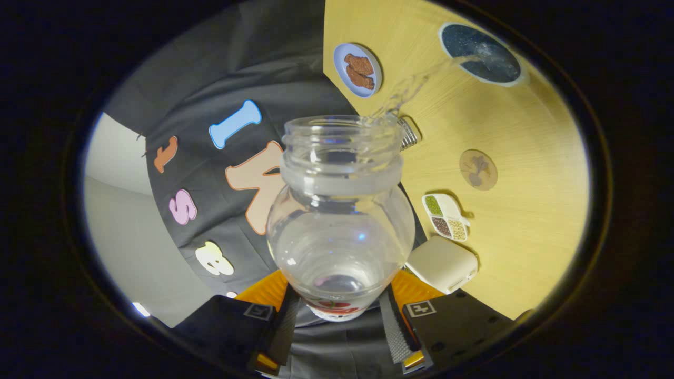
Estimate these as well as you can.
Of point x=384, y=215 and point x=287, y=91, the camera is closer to point x=384, y=215.
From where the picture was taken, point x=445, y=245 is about 399 millimetres away.
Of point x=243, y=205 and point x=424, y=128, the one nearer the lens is point x=424, y=128.
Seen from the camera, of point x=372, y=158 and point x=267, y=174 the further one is point x=267, y=174.
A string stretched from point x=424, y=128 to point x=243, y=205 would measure 733 millimetres.
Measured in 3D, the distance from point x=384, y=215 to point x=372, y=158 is 28 millimetres.
